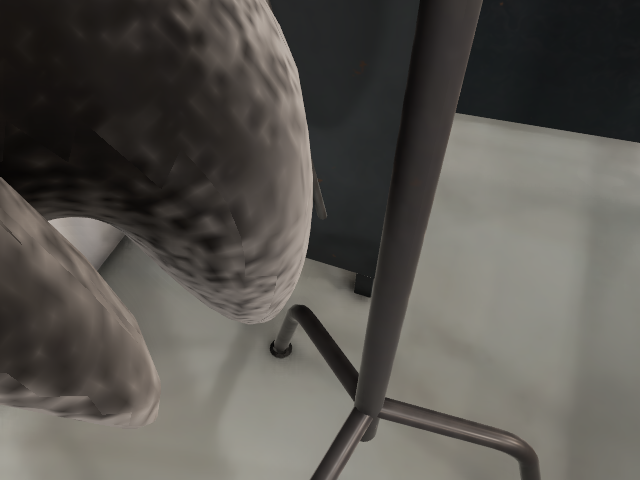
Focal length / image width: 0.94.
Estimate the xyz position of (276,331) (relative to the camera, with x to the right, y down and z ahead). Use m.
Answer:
(-0.068, 0.143, 0.939)

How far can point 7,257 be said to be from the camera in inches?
4.63

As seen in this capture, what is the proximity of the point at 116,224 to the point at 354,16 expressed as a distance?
1.597 feet

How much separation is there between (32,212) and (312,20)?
55.9 cm

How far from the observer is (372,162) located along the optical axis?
2.509 feet

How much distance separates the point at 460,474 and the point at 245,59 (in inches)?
29.45

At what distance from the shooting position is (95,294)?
14.7 centimetres

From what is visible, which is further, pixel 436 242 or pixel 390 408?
pixel 436 242

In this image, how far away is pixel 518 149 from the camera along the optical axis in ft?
4.079

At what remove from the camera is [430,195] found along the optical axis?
0.354 m

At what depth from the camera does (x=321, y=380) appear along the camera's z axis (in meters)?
0.887

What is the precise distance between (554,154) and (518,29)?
0.996 feet

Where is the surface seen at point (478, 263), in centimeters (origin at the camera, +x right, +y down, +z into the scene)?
(27.5, 4.1, 104.1)

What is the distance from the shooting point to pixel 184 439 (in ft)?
2.699

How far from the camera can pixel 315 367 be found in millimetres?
900

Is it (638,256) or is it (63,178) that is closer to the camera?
(63,178)

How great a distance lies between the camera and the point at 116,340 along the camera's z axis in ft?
0.483

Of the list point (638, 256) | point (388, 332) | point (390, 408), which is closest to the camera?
point (388, 332)

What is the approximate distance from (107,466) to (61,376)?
0.755 meters

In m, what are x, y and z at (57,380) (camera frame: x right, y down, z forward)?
(-0.056, 0.030, 0.128)

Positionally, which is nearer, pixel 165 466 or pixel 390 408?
pixel 390 408

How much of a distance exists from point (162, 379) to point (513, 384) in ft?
1.700

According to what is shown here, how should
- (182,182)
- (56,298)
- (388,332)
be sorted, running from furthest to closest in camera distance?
(388,332), (182,182), (56,298)
